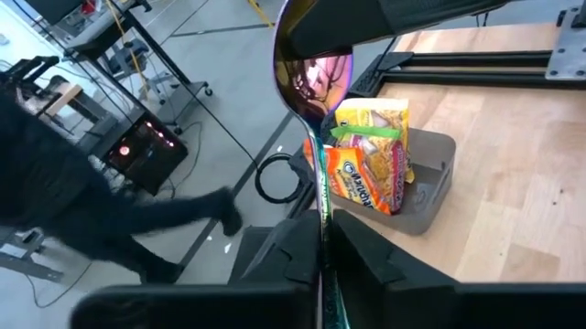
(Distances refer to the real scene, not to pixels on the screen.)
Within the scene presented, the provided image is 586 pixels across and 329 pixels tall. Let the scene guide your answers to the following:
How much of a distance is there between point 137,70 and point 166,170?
3.854 feet

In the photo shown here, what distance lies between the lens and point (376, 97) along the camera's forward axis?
644 mm

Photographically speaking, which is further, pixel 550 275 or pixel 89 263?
pixel 89 263

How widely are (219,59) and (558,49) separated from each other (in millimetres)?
3319

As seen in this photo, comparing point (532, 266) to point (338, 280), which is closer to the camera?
point (338, 280)

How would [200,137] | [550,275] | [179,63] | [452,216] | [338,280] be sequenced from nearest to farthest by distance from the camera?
[338,280] < [550,275] < [452,216] < [200,137] < [179,63]

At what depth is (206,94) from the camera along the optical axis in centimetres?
298.3

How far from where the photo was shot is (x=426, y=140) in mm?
445

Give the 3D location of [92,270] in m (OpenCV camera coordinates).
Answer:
(-1.449, 0.742, 2.101)

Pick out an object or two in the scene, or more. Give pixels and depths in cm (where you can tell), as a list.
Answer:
- iridescent spoon (311, 73): 11.7 cm
- grey bin (430, 183)

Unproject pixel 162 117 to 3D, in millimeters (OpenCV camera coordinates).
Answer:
(-1333, -504, 2964)

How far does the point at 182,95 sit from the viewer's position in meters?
3.09

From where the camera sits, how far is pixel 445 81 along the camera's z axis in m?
0.58

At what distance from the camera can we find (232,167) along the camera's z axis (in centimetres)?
210.9

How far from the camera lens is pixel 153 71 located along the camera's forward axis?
10.879 feet

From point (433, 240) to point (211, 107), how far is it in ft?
8.70

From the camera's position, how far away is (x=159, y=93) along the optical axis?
10.837 feet

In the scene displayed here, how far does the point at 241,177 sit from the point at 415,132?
1.65m
